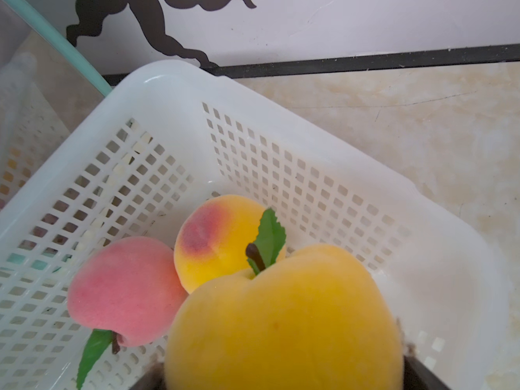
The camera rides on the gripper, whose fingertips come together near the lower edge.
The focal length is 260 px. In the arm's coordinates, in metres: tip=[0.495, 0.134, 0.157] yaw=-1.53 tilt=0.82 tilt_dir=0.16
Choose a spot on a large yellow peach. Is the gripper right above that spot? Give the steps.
Large yellow peach: pixel (283, 324)
Where the gripper would land: (286, 376)
Offset right in the picture ≈ 0.002 m
Offset up in the picture ≈ 0.016 m
Picture right, in the arm's axes = (cos(yaw), sin(yaw)) = (cos(-1.53), sin(-1.53)) = (0.041, -0.999)
Picture up, in the arm's axes = (-sin(yaw), cos(yaw)) = (0.999, 0.041)
Move = offset right × picture right + offset up × picture up = 0.002 × (0.041, -0.999) + 0.016 × (0.999, 0.041) = (0.016, -0.001) m
Target = tip + move = (0.495, 0.134) + (0.016, -0.001) = (0.511, 0.133) m
Distance to move = √(0.016² + (-0.001)²) = 0.016 m
Lined up (within 0.02 m)? 0.016 < 0.02, so yes
